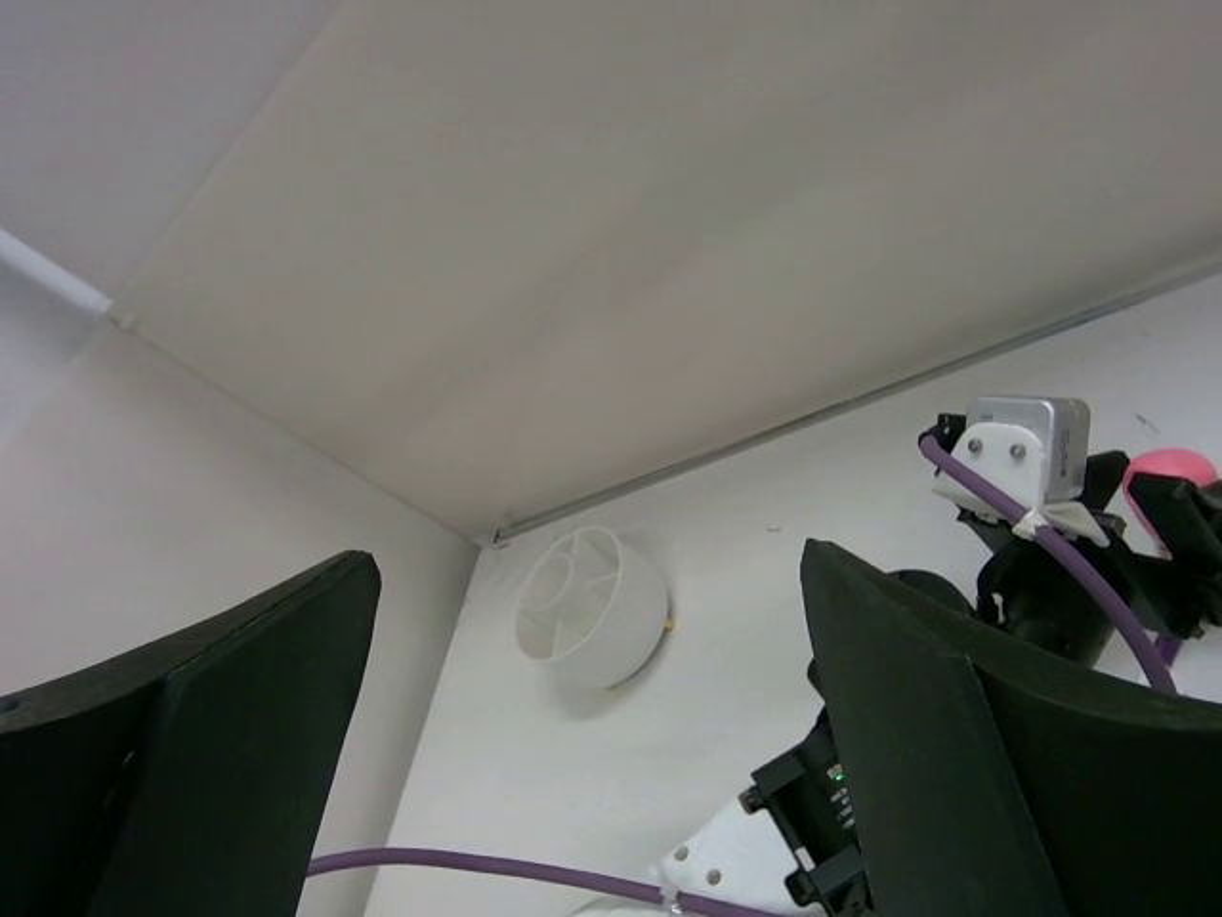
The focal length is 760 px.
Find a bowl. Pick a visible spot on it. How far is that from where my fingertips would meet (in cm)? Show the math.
Where the fingertips would meet: pixel (588, 562), depth ~ 14.9 cm
Bowl: pixel (611, 660), depth ~ 72.2 cm
Ahead = object depth - fingertip depth = 72.2 - 14.9 = 57.3 cm
Right of the fingertips ~ 0.3 cm
Down from the fingertips ~ 16.8 cm
Straight-line distance = sqrt(ahead**2 + right**2 + down**2) = sqrt(57.3**2 + 0.3**2 + 16.8**2) = 59.7 cm
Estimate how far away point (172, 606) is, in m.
0.833
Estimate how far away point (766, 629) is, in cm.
68.0
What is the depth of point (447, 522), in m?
1.149
